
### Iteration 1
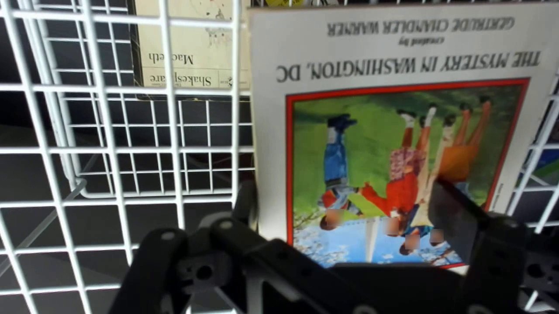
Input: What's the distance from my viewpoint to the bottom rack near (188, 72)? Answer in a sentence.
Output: I'd say 0.30 metres.
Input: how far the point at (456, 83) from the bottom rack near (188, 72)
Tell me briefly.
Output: Estimated: 0.23 metres.
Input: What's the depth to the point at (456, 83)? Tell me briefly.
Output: About 0.13 metres from the camera.

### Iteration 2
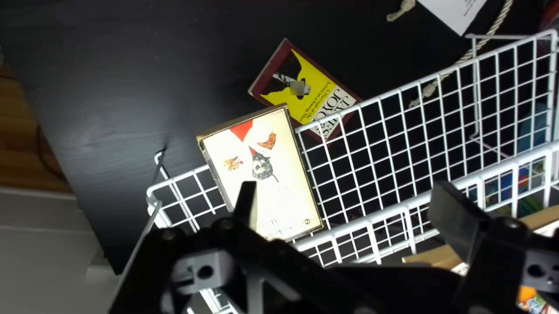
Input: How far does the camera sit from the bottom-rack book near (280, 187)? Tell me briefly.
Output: Close to 0.39 metres.
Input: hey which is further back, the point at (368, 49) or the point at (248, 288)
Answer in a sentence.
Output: That's the point at (368, 49).

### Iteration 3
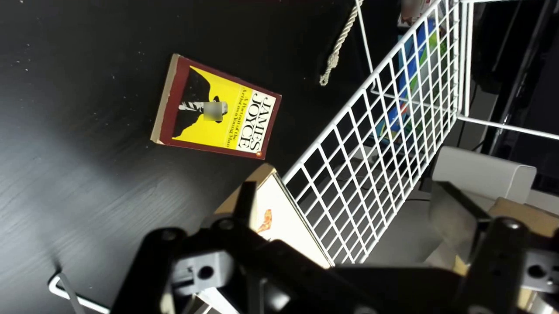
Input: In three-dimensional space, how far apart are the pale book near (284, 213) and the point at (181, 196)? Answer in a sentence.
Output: My estimate is 0.22 metres.
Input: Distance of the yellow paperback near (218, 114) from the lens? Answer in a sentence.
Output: The depth is 0.43 metres.

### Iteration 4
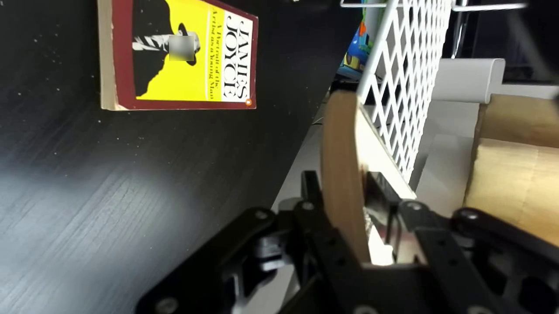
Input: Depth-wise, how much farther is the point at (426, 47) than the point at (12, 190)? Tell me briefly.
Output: By about 0.14 metres.
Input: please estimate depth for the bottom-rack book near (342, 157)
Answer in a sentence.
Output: It's 0.13 metres away.

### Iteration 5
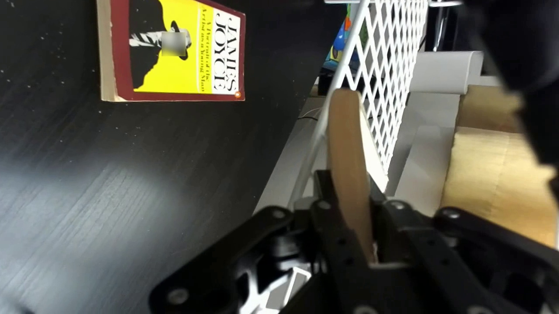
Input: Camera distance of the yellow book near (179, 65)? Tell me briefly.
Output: 0.32 metres.
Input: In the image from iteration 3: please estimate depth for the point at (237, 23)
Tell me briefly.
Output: Looks like 0.42 metres.

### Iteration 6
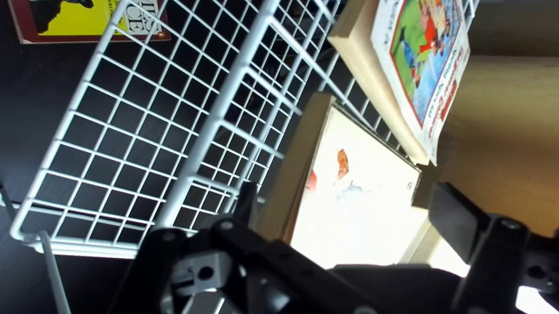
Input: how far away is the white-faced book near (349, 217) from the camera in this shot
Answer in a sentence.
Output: The depth is 0.22 metres.
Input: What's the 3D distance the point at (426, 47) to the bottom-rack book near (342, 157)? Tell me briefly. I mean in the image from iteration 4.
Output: Estimated: 0.28 metres.
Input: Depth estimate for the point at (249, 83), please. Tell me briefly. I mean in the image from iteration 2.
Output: Approximately 0.54 metres.
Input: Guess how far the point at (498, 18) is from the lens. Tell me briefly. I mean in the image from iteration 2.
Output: Depth: 0.58 metres.
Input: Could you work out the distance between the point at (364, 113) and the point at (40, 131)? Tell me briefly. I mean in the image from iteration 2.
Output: About 0.91 metres, straight-line.
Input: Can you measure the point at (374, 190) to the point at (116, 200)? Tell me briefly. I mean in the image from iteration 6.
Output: Estimated: 0.42 metres.
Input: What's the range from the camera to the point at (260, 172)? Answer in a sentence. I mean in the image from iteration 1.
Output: I'd say 0.14 metres.
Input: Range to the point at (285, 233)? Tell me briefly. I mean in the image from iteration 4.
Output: Depth: 0.12 metres.
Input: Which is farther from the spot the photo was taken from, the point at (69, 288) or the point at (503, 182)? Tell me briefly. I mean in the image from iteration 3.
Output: Probably the point at (503, 182).
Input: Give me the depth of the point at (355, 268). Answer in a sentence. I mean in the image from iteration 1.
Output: The depth is 0.09 metres.
